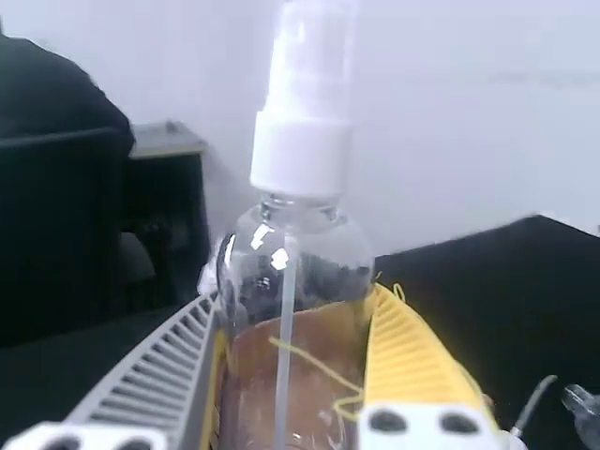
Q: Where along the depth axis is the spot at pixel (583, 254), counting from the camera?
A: around 23.4 in
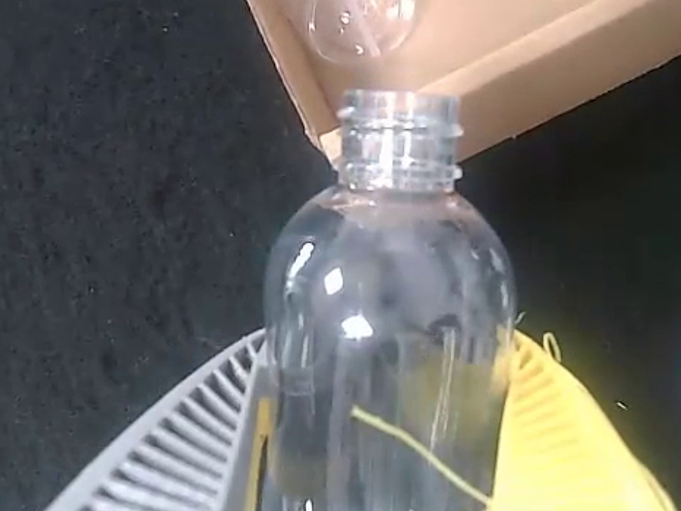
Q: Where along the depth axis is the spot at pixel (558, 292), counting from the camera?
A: around 8.1 in
